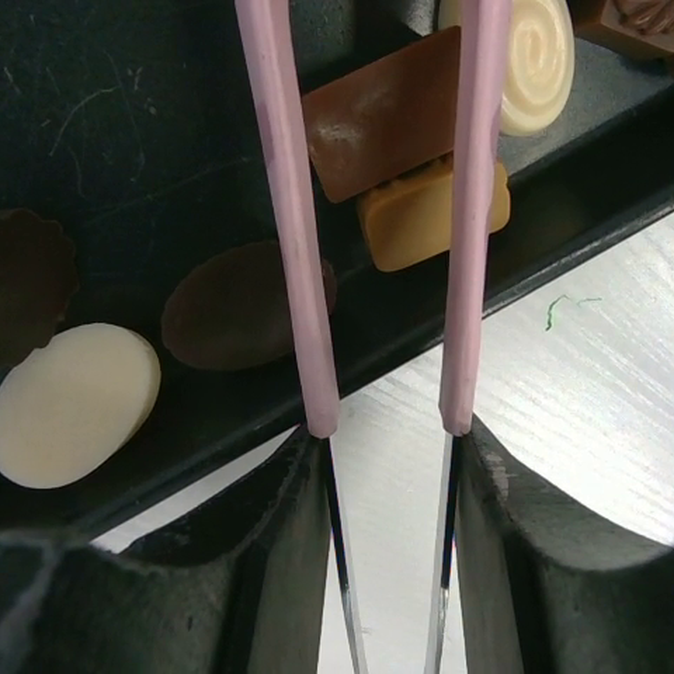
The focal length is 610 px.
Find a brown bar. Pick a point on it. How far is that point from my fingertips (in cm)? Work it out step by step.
Where the fingertips would meet: pixel (392, 415), depth ≈ 14.9 cm
Brown bar: pixel (379, 115), depth ≈ 11.6 cm
Forward = object depth - fingertip depth = 11.6 - 14.9 = -3.3 cm
Right of the fingertips ≈ -0.2 cm
Down from the fingertips ≈ -6.1 cm
Distance = √(forward² + right² + down²) = √((-3.3)² + (-0.2)² + (-6.1)²) = 6.9 cm
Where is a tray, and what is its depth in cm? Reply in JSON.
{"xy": [54, 106], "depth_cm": 11.2}
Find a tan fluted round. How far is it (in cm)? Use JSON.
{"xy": [541, 59], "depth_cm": 12.1}
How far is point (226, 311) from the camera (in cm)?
12.2
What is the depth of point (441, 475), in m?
0.18
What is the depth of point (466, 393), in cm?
11.9
